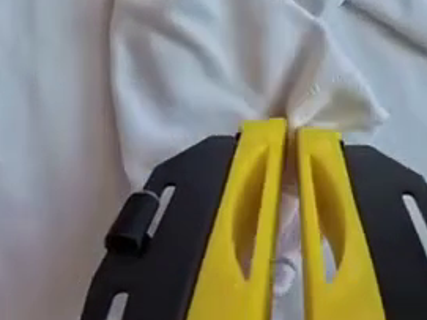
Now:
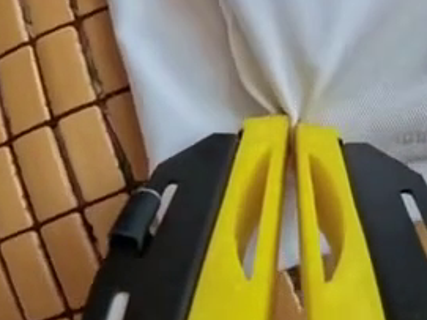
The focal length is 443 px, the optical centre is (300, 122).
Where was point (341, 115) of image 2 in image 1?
hidden
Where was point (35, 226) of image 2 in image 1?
out of view
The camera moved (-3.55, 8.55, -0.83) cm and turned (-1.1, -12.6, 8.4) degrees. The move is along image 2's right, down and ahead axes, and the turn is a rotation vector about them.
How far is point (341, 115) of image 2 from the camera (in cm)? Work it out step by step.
In image 1: hidden, so can't triangulate
Estimated depth: about 18.3 cm
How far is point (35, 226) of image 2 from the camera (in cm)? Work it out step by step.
In image 1: out of view, so can't triangulate
Estimated depth: about 17.1 cm
